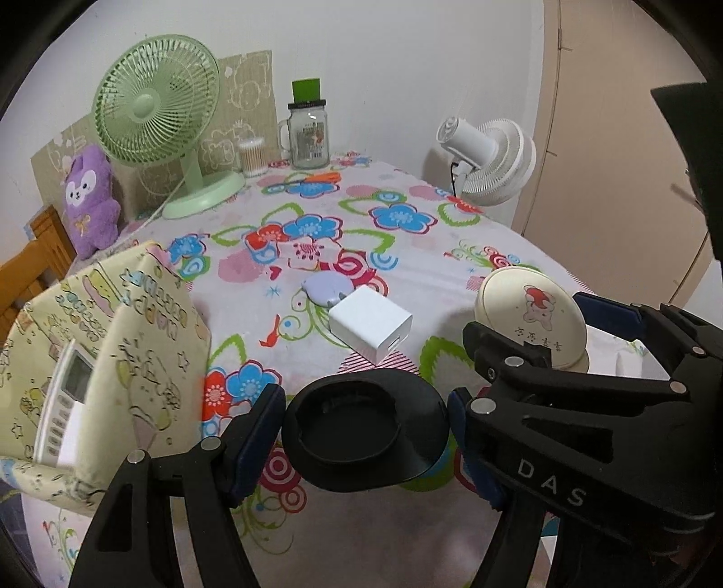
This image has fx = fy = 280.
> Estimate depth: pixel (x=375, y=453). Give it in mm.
About 91 mm.
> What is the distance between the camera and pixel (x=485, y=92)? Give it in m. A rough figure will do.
About 0.65 m.
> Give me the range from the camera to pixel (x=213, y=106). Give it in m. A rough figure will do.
About 0.27 m.
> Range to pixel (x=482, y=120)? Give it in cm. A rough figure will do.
About 73 cm.
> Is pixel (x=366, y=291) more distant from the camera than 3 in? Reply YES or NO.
YES.
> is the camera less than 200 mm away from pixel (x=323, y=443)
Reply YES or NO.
YES.
